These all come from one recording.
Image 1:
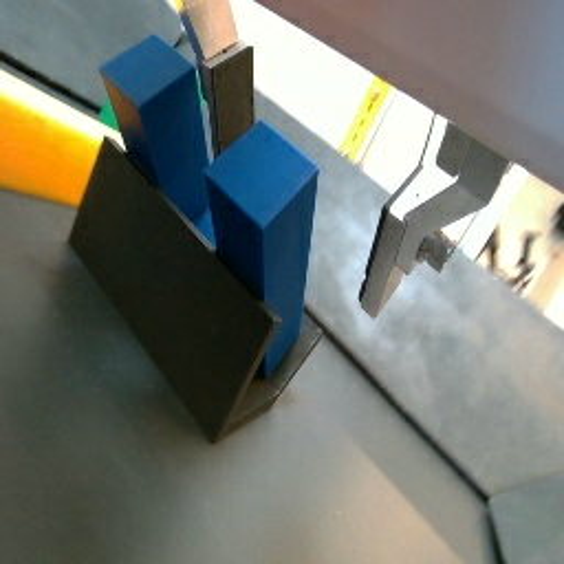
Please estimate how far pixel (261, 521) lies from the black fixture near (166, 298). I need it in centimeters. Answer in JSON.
{"value_cm": 8.0}
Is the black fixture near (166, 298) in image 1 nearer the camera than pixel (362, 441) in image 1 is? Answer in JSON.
{"value": true}
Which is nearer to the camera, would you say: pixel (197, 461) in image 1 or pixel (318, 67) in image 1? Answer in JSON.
{"value": "pixel (197, 461) in image 1"}
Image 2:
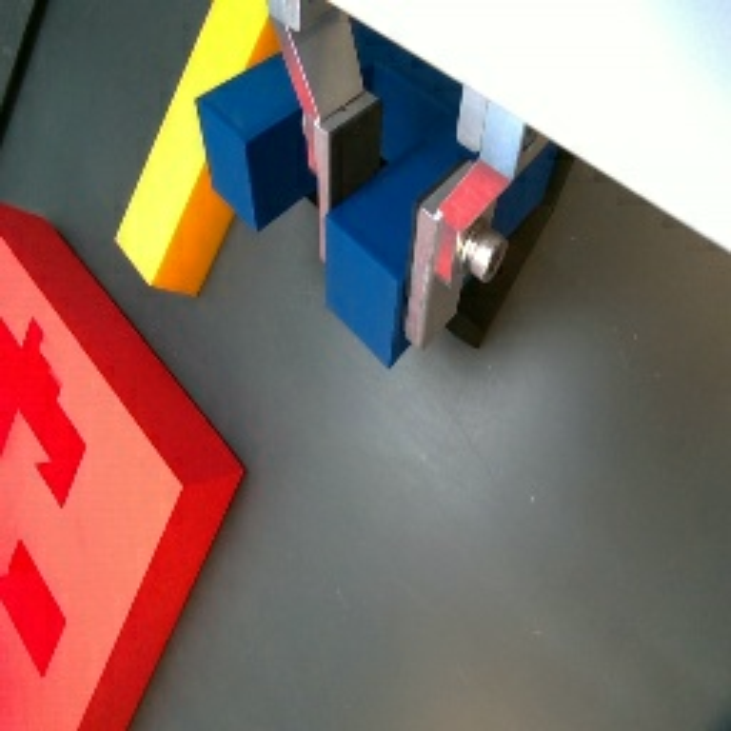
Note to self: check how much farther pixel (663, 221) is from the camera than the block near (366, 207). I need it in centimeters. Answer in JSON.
{"value_cm": 3.5}
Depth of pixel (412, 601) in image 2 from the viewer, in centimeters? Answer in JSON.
{"value_cm": 22.4}
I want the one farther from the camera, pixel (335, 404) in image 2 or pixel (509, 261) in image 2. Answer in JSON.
{"value": "pixel (335, 404) in image 2"}
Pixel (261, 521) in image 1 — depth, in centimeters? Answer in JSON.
{"value_cm": 13.0}
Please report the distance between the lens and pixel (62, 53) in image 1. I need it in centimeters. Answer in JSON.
{"value_cm": 40.5}
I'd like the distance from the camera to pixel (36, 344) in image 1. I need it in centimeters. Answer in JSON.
{"value_cm": 12.3}
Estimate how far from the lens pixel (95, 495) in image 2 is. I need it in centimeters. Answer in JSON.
{"value_cm": 23.8}
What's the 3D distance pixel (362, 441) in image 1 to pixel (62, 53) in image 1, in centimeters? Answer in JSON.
{"value_cm": 45.5}
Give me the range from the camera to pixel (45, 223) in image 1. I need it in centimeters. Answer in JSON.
{"value_cm": 18.4}
